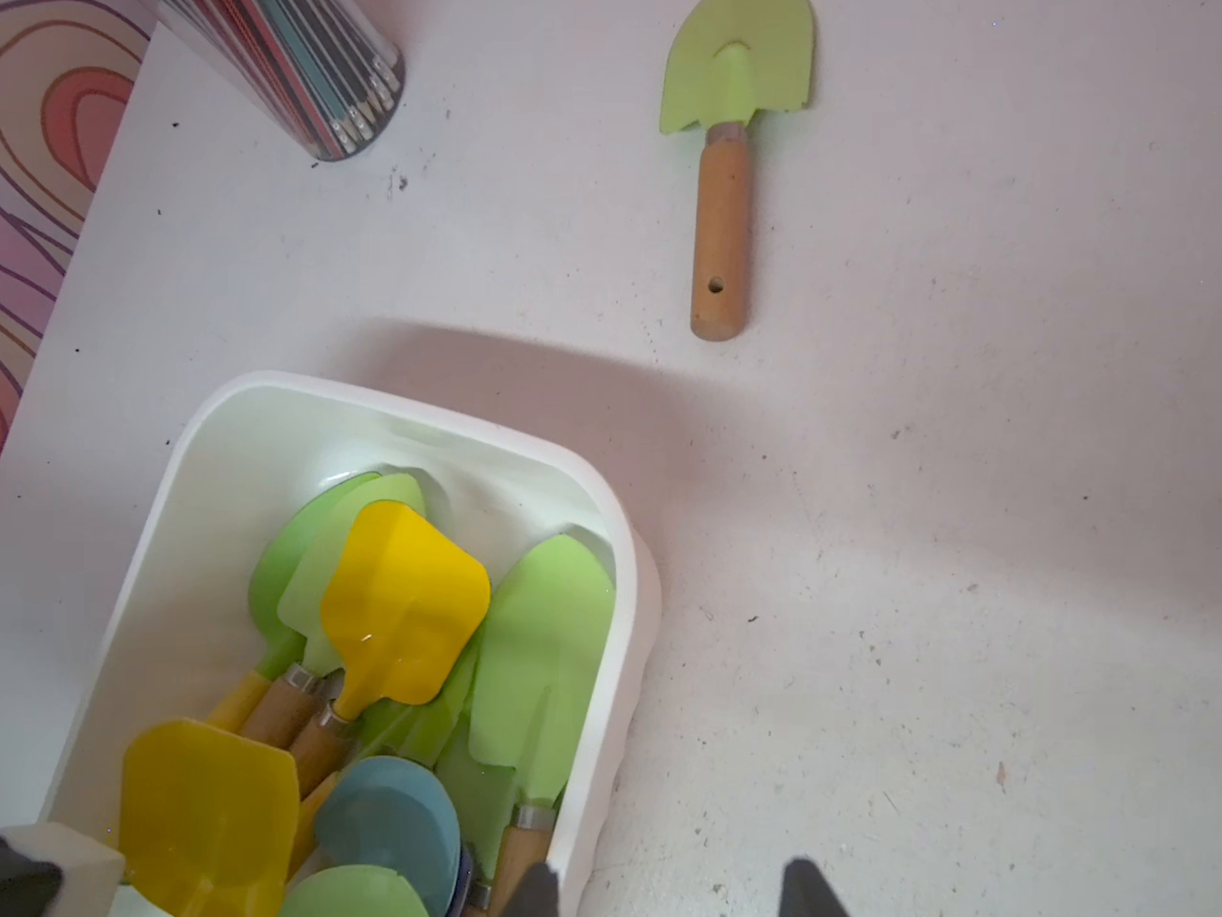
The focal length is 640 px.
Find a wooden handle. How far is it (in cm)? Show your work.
Location: (725, 176)
Edges: (717, 341), (728, 123)
Span in pixels = √((728 - 717)² + (341 - 123)²) = 218 px
True span ≈ 9.4 cm
Depth = focal length × true span / span in pixels = 640 × 9.4 / 218 = 27.6 cm
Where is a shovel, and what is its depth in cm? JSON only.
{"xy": [738, 68], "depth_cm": 29.7}
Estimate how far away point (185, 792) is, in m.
0.257
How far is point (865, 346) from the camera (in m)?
0.270
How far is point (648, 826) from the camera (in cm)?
26.6
